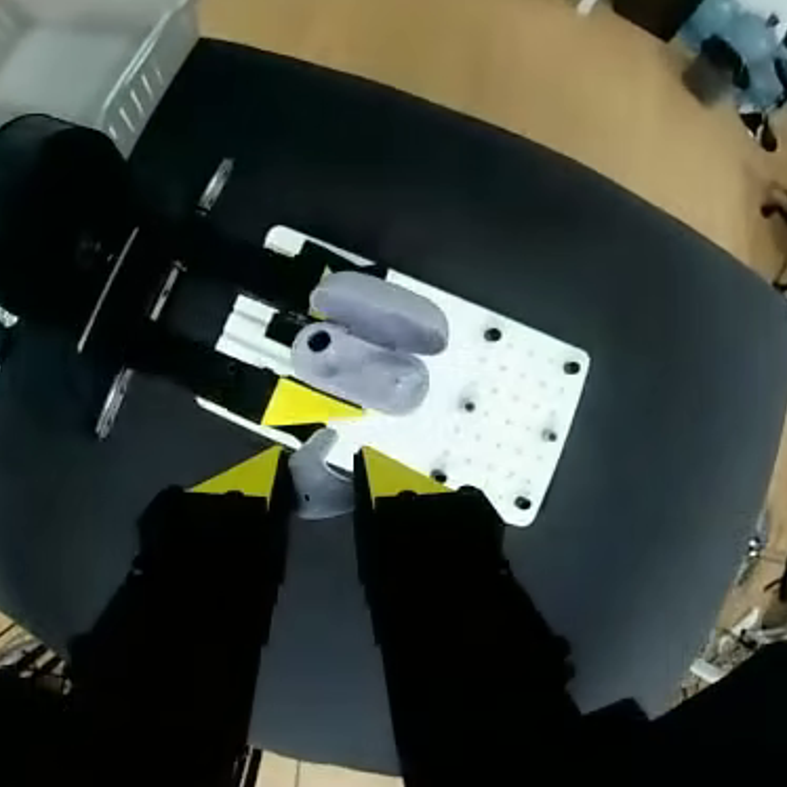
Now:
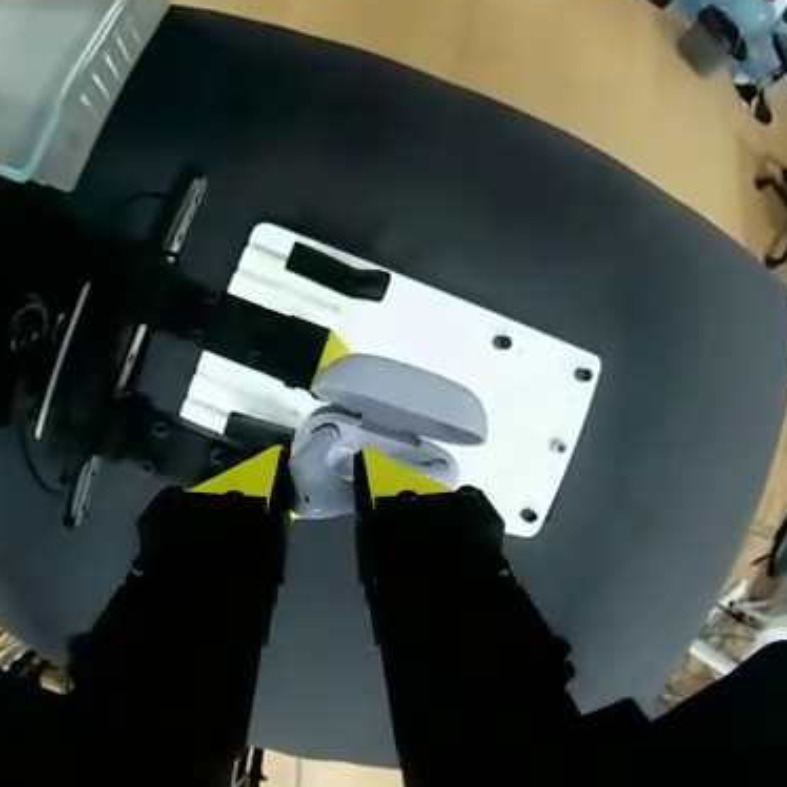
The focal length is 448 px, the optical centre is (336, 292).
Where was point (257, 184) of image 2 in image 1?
[274, 189]
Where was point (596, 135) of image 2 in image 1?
[603, 167]
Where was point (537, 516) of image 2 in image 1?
[531, 504]
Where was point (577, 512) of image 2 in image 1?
[572, 504]
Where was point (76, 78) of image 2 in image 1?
[117, 94]
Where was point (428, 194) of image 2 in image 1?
[425, 203]
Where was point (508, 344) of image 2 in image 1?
[497, 336]
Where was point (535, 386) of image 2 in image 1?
[525, 376]
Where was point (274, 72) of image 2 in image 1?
[291, 97]
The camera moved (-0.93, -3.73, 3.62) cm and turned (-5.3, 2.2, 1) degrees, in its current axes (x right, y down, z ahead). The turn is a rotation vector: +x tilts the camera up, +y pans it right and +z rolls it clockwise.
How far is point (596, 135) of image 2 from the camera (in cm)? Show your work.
In image 1: (603, 167)
Lens distortion: too large to triangulate
Depth by eye ≈ 116.4 cm
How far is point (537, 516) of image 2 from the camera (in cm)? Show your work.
In image 1: (531, 504)
Lens distortion: too large to triangulate
Depth by eye ≈ 30.0 cm
